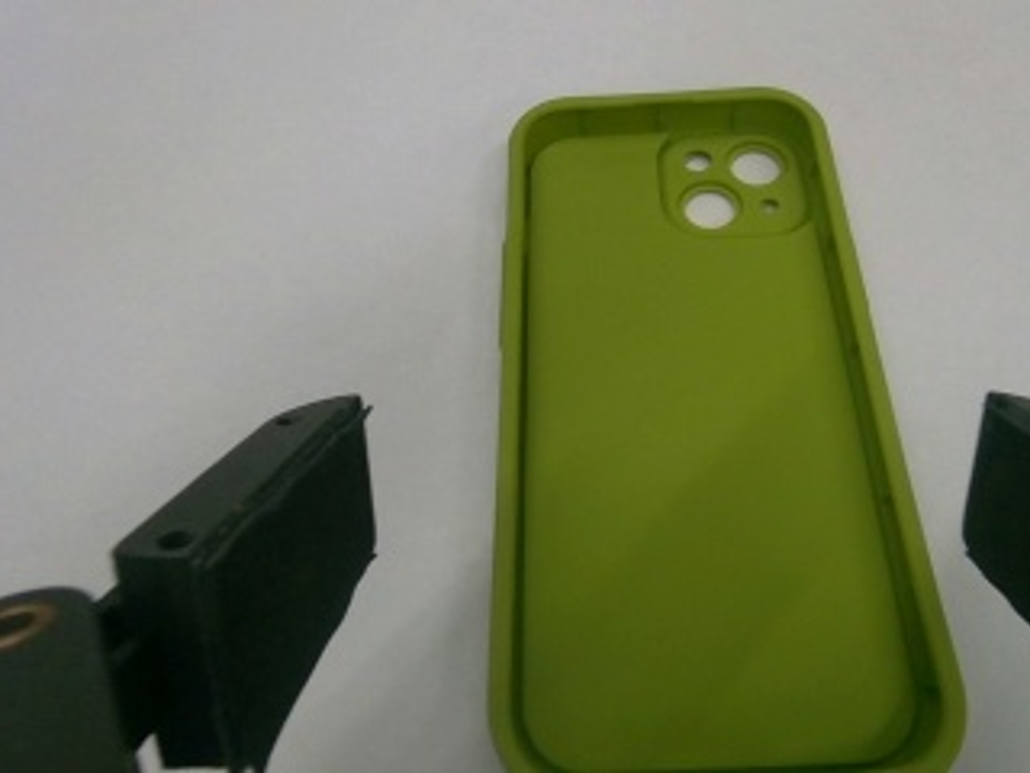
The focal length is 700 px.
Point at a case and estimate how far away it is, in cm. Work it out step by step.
Pixel: (716, 484)
Opposite edges: (500, 429), (896, 429)
Span in the image = 896 - 500 = 396 px
Real span ≈ 7.7 cm
Depth = focal length * real span / span in the image = 700 * 7.7 / 396 = 13.6 cm
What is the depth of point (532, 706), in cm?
12.1
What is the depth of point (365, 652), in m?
0.128
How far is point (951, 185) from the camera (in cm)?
17.0
